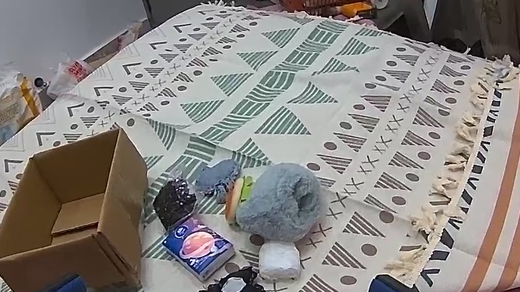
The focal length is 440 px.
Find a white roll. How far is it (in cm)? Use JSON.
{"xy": [279, 260], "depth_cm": 44.9}
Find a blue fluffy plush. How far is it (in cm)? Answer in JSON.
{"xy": [280, 203], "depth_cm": 44.2}
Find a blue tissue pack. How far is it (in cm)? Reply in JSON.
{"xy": [198, 247], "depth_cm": 48.4}
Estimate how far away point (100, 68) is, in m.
0.920
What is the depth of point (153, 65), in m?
0.866
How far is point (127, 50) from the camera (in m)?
0.939
